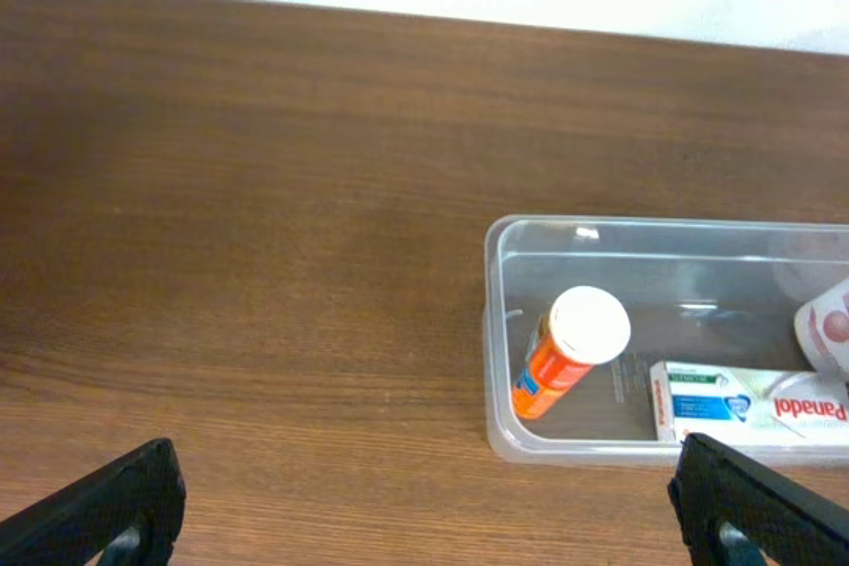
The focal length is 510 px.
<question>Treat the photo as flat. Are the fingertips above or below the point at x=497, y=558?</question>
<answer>above</answer>
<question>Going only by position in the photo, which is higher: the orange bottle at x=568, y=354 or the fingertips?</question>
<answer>the orange bottle at x=568, y=354</answer>
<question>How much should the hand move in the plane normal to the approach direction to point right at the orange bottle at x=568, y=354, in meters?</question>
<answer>0.057 metres right, then 0.051 metres down</answer>
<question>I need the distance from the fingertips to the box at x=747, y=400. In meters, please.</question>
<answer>0.308 metres</answer>
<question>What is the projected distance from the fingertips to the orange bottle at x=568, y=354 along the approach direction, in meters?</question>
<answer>0.113 metres</answer>
